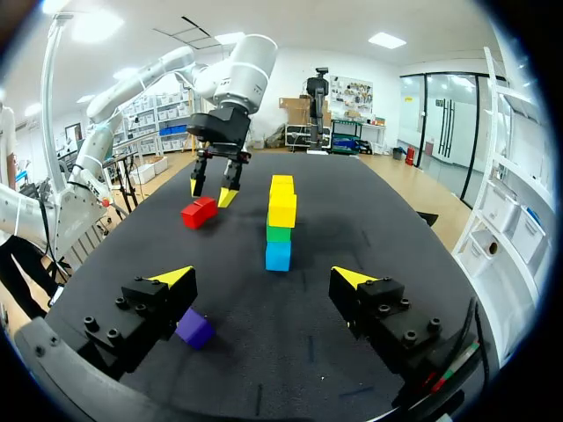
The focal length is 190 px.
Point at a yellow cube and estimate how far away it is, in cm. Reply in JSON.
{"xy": [282, 207], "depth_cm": 20.4}
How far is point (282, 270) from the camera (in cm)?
23.0
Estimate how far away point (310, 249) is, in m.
0.27
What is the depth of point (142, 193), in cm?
221.0
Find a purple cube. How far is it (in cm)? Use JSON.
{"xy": [194, 330], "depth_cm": 12.7}
